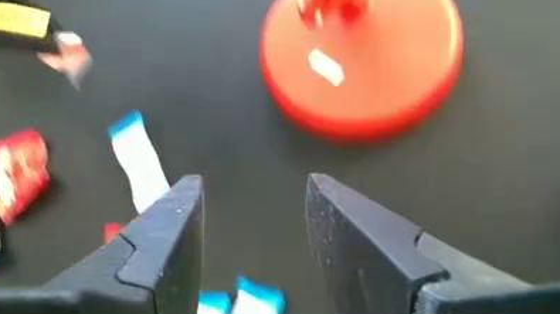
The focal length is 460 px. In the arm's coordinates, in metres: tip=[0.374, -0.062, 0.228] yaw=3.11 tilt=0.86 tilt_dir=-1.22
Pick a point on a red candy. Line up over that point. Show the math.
Red candy: at (16, 154)
Where the gripper would land: (372, 275)
Gap right in the image ≈ -0.308 m
Gap up in the image ≈ 0.115 m
Image right, in the arm's axes = (cos(yaw), sin(yaw)) = (cos(3.11), sin(3.11)) = (-1.000, 0.032)
Image up, in the arm's axes = (-sin(yaw), cos(yaw)) = (-0.032, -1.000)
Move = gap right × image right + gap up × image up = -0.308 × (-1.000, 0.032) + 0.115 × (-0.032, -1.000) = (0.304, -0.125) m
Goal = tip + move = (0.374, -0.062) + (0.304, -0.125) = (0.678, -0.187) m
Length of the move = √(0.304² + (-0.125)²) = 0.329 m
Lined up already (within 0.02 m)? 0.329 ≥ 0.02, so no
